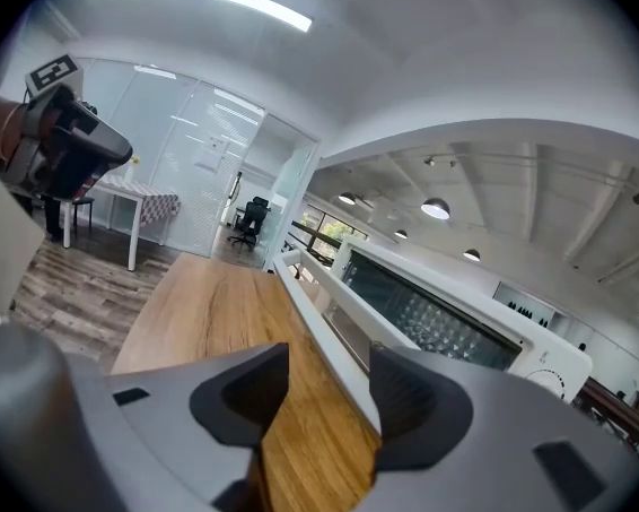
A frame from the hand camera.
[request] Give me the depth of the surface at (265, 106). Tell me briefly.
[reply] The camera is separated from the surface at (265, 106) by 202.4 centimeters.
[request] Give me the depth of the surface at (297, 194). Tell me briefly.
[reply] The camera is separated from the surface at (297, 194) by 266.6 centimeters.
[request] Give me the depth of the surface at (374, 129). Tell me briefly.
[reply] The camera is separated from the surface at (374, 129) by 169.4 centimeters.
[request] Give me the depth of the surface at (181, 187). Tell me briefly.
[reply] The camera is separated from the surface at (181, 187) by 194.5 centimeters.
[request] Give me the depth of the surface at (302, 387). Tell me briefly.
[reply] The camera is separated from the surface at (302, 387) by 25.8 centimeters.
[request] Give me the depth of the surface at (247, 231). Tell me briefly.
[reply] The camera is separated from the surface at (247, 231) by 361.1 centimeters.
